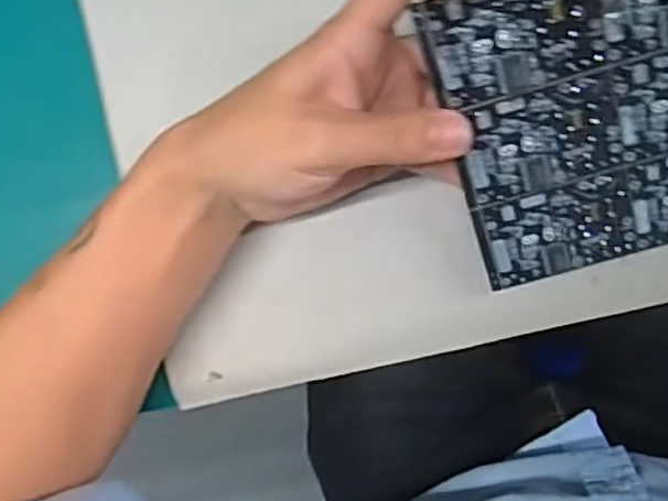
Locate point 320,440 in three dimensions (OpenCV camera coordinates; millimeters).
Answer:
(-9, 142, 588)

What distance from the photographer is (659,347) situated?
1.875 feet

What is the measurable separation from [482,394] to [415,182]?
21.7cm

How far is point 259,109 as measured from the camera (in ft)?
1.00

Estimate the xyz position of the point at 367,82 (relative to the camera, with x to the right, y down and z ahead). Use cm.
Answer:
(1.4, -6.9, 31.0)

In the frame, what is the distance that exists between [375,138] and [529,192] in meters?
0.07

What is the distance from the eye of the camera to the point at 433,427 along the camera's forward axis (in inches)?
21.39

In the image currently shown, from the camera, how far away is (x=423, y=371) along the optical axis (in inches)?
21.27

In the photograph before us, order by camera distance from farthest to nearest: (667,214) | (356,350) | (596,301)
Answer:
(356,350) → (596,301) → (667,214)

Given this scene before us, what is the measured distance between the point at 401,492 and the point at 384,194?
267 millimetres

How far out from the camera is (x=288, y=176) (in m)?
0.31

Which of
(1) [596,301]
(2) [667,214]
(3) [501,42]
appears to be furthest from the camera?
(1) [596,301]

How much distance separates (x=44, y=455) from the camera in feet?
1.18

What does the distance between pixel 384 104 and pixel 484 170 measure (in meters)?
0.05

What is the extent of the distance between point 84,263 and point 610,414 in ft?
1.36

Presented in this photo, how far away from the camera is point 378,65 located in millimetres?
311

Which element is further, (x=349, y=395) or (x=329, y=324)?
(x=349, y=395)

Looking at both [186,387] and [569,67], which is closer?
[569,67]

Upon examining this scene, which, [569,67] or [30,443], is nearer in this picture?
[569,67]

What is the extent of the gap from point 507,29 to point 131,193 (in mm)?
175

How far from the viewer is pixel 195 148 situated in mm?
324

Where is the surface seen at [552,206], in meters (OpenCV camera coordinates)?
(0.095, -0.019, 0.323)

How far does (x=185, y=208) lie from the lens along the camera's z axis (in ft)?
1.09
